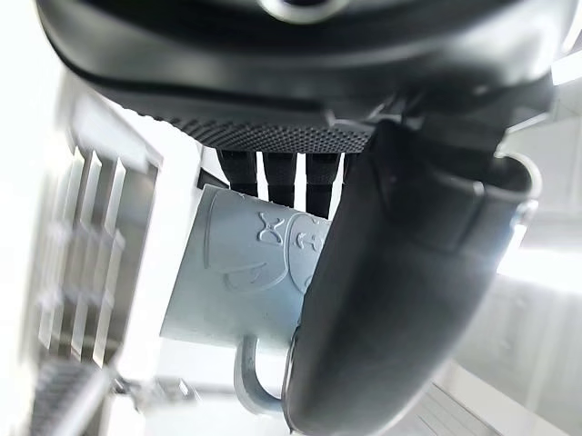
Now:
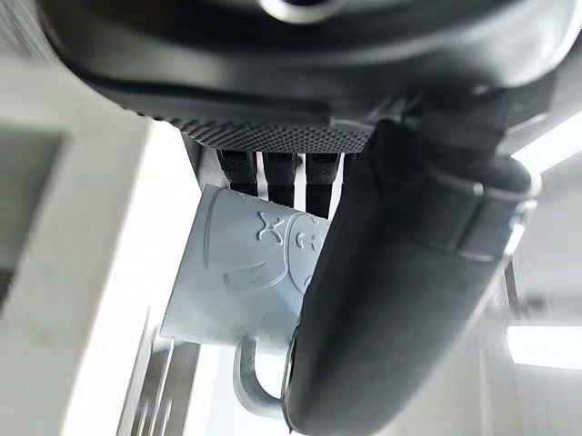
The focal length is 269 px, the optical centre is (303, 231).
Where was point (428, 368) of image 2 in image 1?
on the gripper
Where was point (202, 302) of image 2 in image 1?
moved
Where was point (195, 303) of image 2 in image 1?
moved
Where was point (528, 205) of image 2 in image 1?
on the gripper
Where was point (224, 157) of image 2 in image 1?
on the gripper
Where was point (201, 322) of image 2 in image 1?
moved
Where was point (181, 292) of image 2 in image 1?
moved
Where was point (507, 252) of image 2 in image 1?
on the gripper
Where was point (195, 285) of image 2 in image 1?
moved
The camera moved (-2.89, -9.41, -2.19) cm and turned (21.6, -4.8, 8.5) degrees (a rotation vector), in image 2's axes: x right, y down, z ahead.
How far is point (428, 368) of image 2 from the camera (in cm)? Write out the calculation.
Match in image 1: it moves with the camera, so can't triangulate
Depth ≈ 5.2 cm
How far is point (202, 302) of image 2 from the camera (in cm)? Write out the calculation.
Match in image 1: it moved, so can't triangulate
Depth ≈ 10.0 cm
